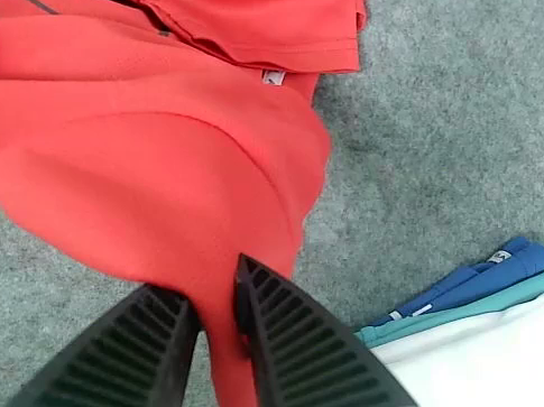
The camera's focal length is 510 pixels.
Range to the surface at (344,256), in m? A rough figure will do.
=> 0.31 m.
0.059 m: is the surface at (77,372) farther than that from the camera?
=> Yes.
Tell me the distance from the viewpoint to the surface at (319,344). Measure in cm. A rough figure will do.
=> 10 cm.
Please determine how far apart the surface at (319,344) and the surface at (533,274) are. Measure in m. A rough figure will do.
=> 0.26 m.
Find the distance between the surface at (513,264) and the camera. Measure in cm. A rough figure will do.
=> 31 cm.
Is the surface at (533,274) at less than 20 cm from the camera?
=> No.
